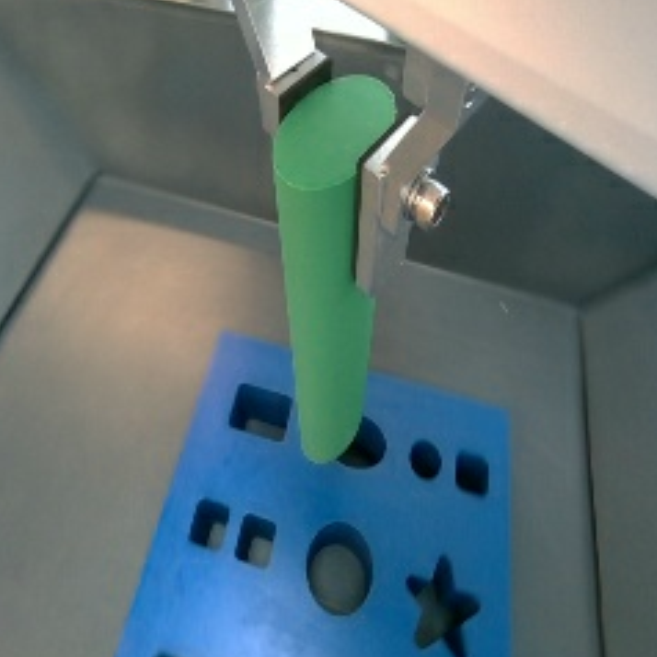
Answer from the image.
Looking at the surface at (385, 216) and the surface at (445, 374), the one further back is the surface at (445, 374).
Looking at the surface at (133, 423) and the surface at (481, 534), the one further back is the surface at (133, 423).
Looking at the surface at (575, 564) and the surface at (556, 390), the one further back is the surface at (556, 390).
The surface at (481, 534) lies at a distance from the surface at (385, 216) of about 23.3 centimetres.
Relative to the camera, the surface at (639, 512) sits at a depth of 31.9 centimetres.
